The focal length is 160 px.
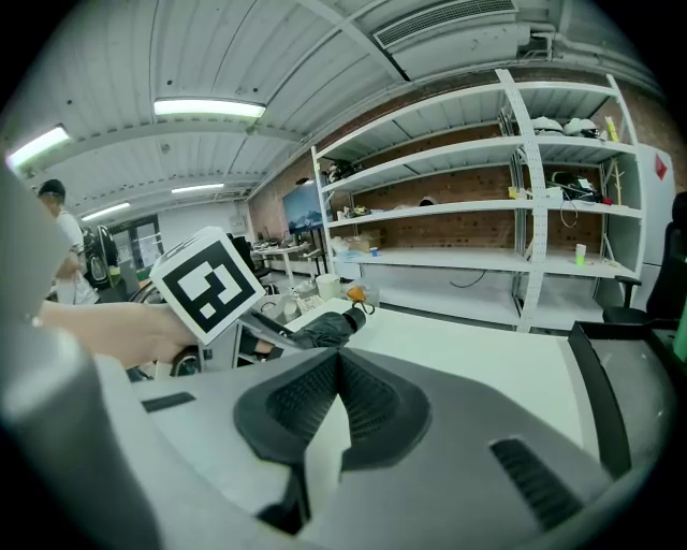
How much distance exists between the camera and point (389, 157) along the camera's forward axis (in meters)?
1.707

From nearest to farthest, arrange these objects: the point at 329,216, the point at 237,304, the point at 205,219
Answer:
the point at 237,304, the point at 329,216, the point at 205,219

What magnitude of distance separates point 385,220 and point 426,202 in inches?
33.72

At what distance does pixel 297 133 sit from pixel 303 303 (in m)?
2.917

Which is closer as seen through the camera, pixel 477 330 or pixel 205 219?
pixel 477 330

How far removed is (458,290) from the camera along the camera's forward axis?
1.497 m

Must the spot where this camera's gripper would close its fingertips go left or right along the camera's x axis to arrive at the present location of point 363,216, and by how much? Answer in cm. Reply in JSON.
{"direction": "right", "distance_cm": 21.5}

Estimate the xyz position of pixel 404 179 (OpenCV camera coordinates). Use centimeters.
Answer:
(71.0, -104.4, 164.7)

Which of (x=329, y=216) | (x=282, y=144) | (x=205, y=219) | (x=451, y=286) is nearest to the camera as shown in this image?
(x=451, y=286)

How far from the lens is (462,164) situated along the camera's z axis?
46.10 inches

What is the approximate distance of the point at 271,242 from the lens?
403.1 cm

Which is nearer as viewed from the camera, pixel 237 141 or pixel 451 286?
pixel 451 286

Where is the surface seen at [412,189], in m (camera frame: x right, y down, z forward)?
(0.816, -0.942, 1.673)

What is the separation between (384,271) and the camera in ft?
7.227

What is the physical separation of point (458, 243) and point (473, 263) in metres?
0.633

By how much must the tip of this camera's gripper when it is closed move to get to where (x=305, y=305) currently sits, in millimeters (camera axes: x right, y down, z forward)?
(-398, 328, 1633)

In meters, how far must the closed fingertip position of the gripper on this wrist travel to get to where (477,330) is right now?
0.255

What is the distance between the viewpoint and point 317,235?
9.159ft

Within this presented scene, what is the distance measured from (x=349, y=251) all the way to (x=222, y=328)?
186.8cm

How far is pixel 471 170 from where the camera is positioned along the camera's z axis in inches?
47.26

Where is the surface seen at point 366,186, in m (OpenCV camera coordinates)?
(0.303, -1.051, 1.864)

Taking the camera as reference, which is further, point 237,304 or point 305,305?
point 305,305

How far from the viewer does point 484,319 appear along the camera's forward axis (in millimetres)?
1076

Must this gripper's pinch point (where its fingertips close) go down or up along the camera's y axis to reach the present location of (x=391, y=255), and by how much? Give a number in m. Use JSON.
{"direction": "up", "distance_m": 0.218}

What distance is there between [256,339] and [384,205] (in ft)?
7.018

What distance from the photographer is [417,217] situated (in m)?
1.750

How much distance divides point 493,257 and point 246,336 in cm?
158.7
